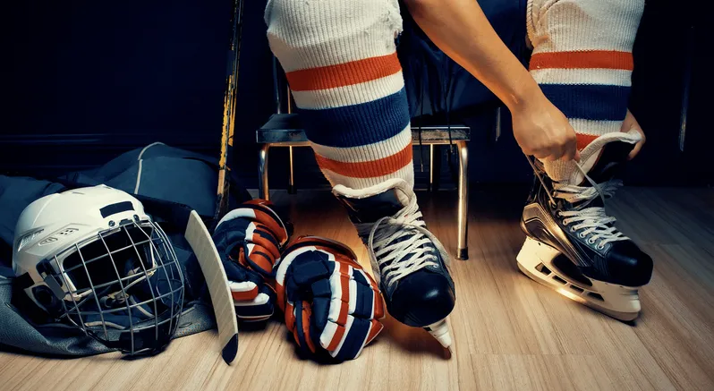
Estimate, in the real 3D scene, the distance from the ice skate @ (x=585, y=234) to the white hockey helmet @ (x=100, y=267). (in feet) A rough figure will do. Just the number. 3
